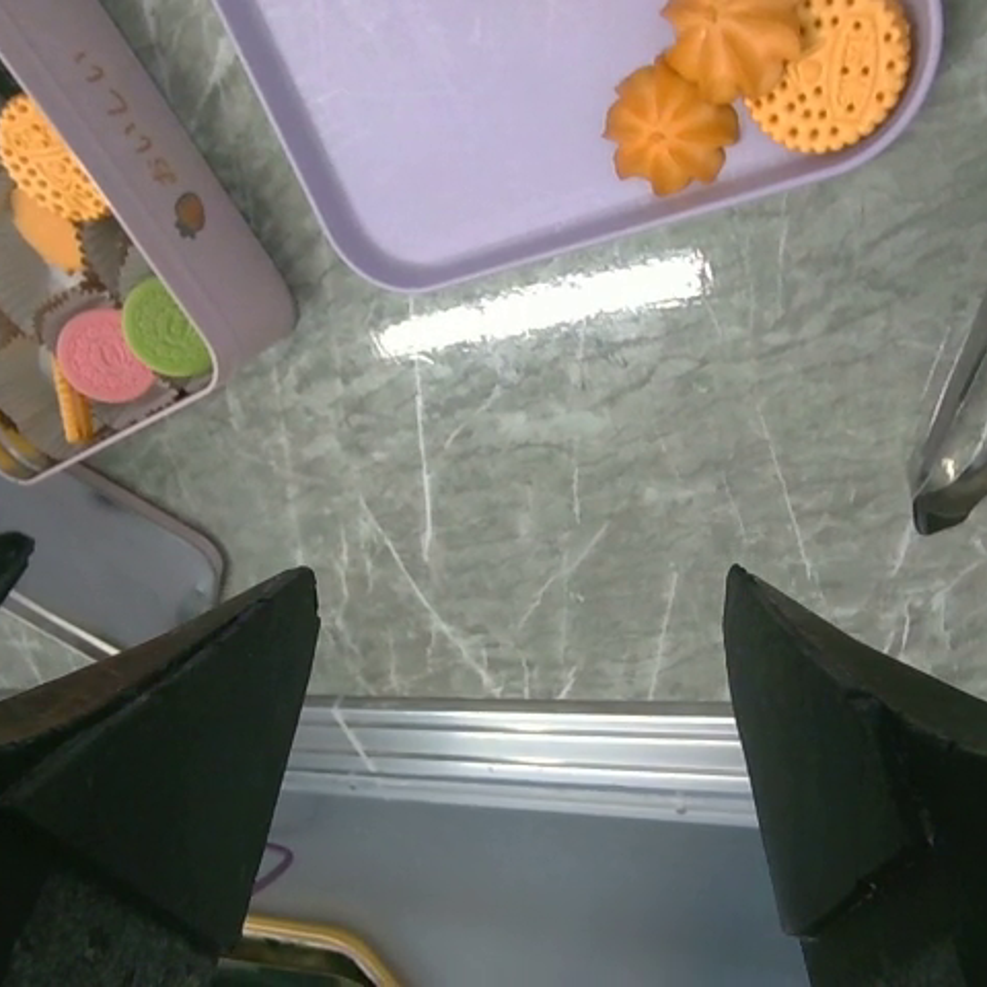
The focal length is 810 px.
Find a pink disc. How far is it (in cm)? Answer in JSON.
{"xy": [97, 360], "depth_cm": 37.5}
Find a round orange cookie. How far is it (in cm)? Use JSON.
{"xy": [842, 91], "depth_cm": 23.6}
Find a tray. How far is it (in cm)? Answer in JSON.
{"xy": [439, 122], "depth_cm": 29.0}
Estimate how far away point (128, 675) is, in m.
0.09
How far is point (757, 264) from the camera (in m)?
0.29
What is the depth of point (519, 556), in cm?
40.4
